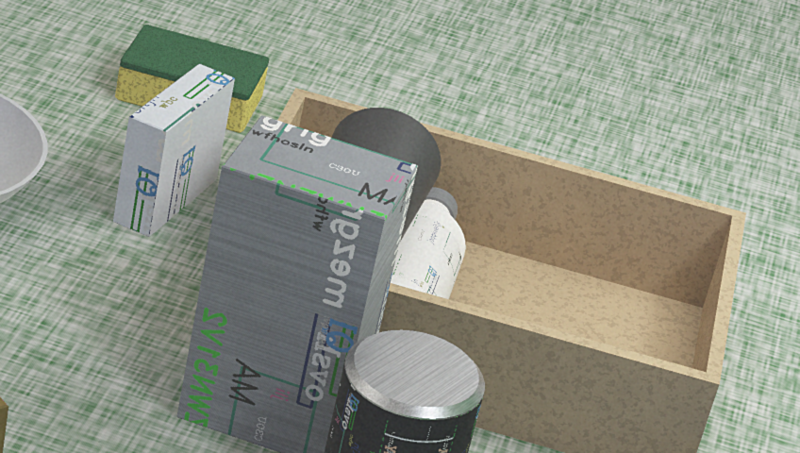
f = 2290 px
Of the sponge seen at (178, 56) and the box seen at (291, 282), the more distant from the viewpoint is the sponge.
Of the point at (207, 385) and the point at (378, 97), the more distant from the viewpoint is the point at (378, 97).
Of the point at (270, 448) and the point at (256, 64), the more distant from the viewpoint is the point at (256, 64).
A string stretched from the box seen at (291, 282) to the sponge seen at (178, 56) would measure 0.39 m.
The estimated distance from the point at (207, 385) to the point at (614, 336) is 0.30 m.
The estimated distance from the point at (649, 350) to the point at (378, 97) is 0.32 m.
